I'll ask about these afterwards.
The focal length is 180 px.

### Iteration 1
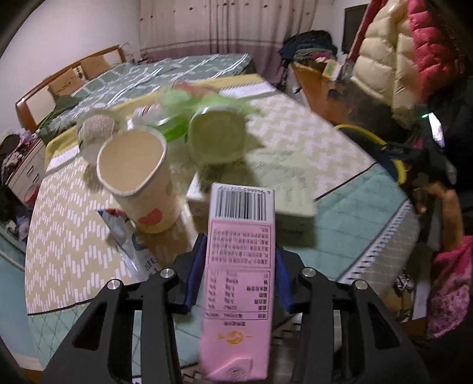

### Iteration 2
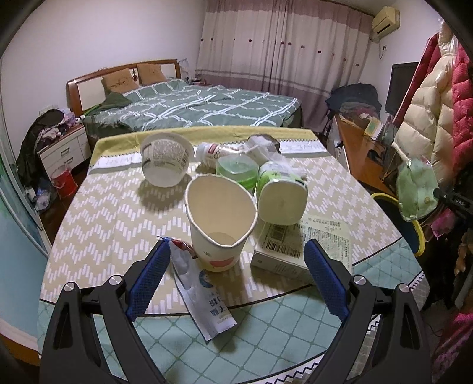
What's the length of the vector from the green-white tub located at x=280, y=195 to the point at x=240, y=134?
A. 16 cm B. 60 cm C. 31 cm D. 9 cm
C. 31 cm
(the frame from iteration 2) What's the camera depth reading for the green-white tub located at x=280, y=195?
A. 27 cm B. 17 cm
B. 17 cm
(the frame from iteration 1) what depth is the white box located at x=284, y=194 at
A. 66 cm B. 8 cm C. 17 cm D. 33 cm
C. 17 cm
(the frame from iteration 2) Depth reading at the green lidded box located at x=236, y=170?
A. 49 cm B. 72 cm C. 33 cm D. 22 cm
D. 22 cm
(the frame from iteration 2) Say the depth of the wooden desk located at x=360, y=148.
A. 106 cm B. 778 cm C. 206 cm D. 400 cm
A. 106 cm
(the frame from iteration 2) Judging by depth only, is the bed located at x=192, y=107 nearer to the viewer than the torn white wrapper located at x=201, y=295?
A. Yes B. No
B. No
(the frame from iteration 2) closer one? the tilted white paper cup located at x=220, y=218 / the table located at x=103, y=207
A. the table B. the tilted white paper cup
B. the tilted white paper cup
